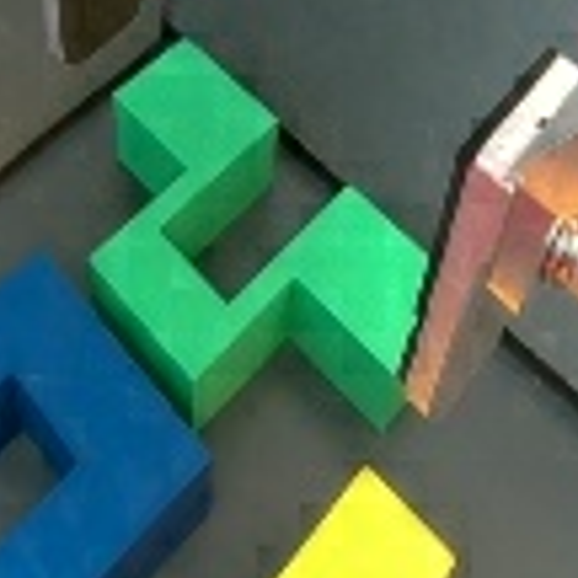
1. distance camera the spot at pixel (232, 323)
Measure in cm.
The camera is 31.8 centimeters from the spot at pixel (232, 323).
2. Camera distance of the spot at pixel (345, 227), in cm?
It's 34.5 centimeters away.
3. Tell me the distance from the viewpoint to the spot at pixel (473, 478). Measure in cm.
Looks like 32.9 centimeters.
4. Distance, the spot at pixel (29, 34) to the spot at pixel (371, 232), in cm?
~17.5 centimeters
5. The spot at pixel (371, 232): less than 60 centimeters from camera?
yes
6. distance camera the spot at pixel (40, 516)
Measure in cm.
27.0 centimeters, roughly.
